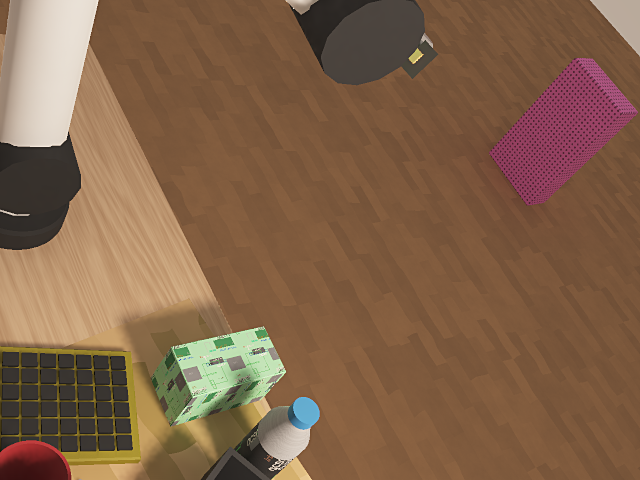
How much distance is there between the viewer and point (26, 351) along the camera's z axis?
0.825 metres

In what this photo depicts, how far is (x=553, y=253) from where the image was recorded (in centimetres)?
303.6

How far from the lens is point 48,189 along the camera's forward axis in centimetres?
85.6

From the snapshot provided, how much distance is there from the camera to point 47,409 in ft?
2.606

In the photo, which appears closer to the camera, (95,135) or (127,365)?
(127,365)

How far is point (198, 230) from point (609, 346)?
1599 millimetres

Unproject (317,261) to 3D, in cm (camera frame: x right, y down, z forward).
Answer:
(-0.8, 6.7, 238.1)

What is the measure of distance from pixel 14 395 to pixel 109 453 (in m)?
0.114

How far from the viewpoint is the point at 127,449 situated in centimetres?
80.9

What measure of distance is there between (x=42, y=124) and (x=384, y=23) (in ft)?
1.230

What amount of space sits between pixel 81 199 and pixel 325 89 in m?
2.073

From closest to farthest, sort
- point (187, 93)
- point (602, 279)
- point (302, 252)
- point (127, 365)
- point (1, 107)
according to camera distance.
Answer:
point (1, 107)
point (127, 365)
point (302, 252)
point (187, 93)
point (602, 279)

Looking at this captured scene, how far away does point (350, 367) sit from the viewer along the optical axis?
85.95 inches

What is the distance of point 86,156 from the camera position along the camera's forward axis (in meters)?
1.052

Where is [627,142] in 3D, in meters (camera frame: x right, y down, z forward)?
(1.601, -0.507, 4.006)

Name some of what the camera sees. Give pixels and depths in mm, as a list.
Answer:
- box [216,374]: 848 mm

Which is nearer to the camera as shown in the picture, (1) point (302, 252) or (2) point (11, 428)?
(2) point (11, 428)

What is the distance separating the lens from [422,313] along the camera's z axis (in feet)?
8.081
